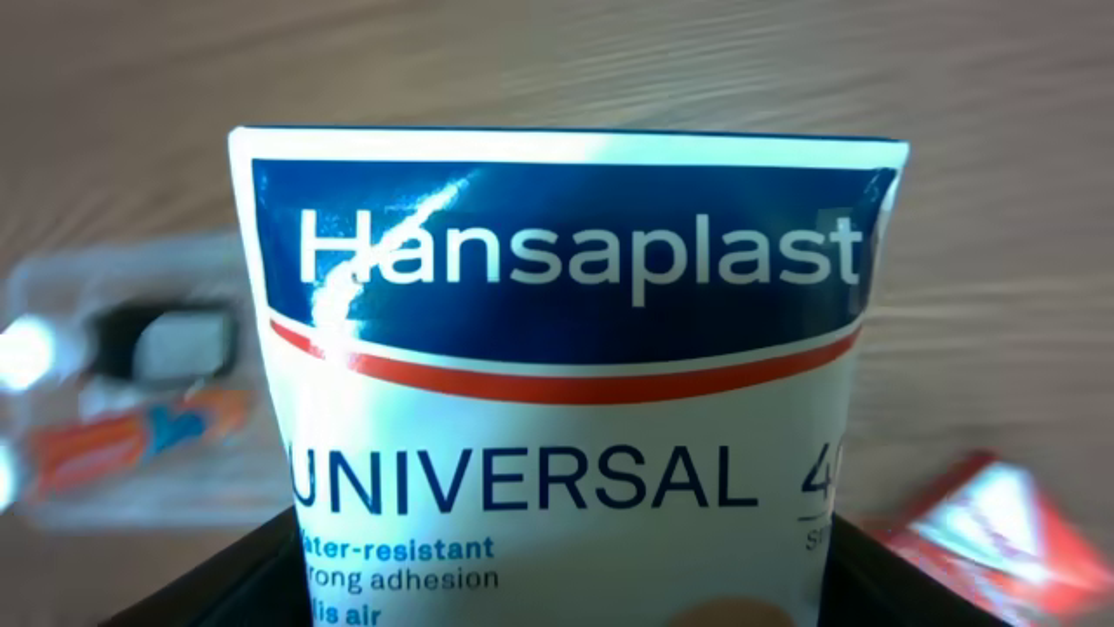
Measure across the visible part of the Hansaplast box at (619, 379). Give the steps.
Real size: about 6.7 cm
Endpoints: (267, 375), (850, 383)
Size in the image = sqrt((850 - 267)^2 + (383 - 375)^2) = 583 px
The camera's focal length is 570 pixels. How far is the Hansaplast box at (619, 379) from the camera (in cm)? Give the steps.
Depth = focal length * real size / size in the image = 570 * 6.7 / 583 = 6.6 cm
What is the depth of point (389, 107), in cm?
34.8
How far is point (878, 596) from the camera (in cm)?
6.1
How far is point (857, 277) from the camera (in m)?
0.06
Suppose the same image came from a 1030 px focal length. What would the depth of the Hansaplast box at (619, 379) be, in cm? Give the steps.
Depth = focal length * real size / size in the image = 1030 * 6.7 / 583 = 11.8 cm
